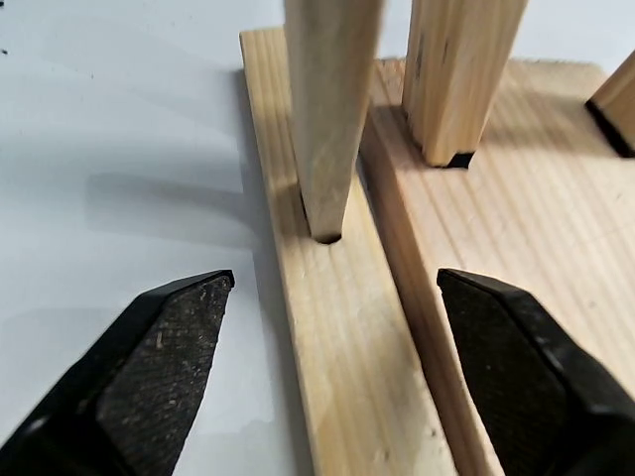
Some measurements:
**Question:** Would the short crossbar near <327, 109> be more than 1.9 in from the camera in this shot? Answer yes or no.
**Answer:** yes

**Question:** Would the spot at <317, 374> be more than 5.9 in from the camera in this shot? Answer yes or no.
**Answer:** no

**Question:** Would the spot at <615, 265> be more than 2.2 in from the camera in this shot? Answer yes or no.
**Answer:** yes

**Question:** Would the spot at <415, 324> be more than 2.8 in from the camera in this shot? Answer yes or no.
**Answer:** yes

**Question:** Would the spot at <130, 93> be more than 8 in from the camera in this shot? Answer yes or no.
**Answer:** no

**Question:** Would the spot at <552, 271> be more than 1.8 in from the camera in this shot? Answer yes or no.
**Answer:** yes

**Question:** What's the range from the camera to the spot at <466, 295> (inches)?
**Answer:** approximately 3.1 in

